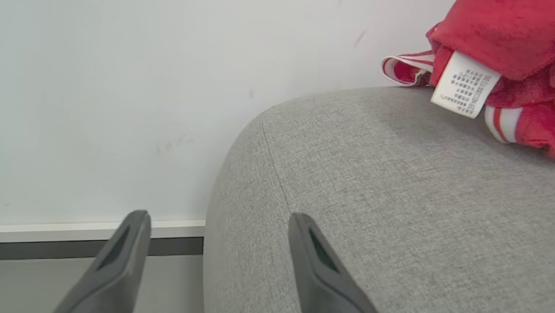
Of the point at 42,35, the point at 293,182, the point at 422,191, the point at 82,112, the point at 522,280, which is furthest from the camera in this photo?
the point at 82,112

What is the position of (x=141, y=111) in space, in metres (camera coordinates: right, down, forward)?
(-0.170, -0.057, 0.428)

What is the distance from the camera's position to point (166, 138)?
17.90 inches

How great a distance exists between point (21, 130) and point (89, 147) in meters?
0.083

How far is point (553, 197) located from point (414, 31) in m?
0.322

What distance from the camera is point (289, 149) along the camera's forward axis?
0.787 feet

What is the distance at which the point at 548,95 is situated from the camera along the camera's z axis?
19.9 cm

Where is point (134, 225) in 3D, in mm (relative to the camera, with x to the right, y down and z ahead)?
(-40, 19, 92)

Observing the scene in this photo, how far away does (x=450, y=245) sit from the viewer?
15.6 centimetres

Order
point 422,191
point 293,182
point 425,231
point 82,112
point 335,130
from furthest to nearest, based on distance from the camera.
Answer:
point 82,112, point 335,130, point 293,182, point 422,191, point 425,231

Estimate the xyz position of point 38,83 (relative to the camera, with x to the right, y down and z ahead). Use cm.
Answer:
(-27.5, -8.7, 38.3)

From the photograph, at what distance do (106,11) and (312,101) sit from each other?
24.3cm

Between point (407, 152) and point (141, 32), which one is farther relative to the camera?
point (141, 32)

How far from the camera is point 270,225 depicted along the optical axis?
198mm

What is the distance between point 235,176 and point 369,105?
0.357ft

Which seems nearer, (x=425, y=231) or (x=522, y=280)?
(x=522, y=280)

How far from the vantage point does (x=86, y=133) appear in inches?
16.80

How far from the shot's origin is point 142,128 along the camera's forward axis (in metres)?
0.440

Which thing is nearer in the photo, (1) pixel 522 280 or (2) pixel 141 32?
(1) pixel 522 280

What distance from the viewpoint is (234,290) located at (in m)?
0.193

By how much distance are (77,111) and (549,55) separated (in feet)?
1.417

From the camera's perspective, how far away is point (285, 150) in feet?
0.790

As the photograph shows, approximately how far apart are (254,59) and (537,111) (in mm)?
294
